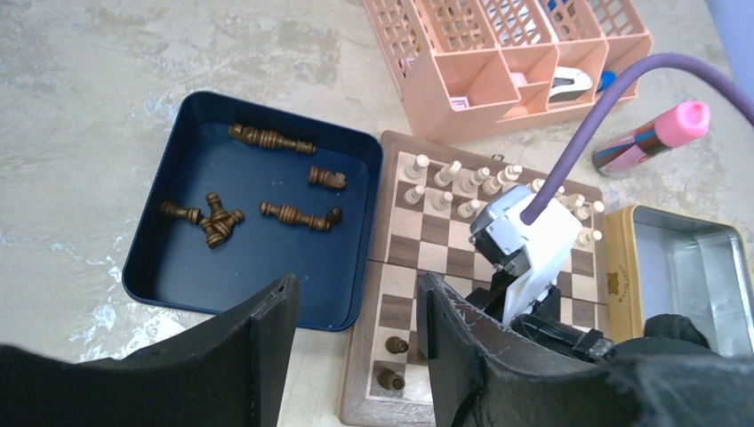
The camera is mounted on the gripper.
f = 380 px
Input: How far do the fingertips need to slide left or right to match up with the pink-capped bottle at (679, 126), in inches?
Output: right 13 inches
Input: Is the board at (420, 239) to the gripper's left or to its right?
Output: right
Input: right shift needed to reach the blue tray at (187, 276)? Yes or no?
Output: no
Input: How much more forward travel do the fingers need to be level with the pink-capped bottle, in inches?
Output: 10 inches
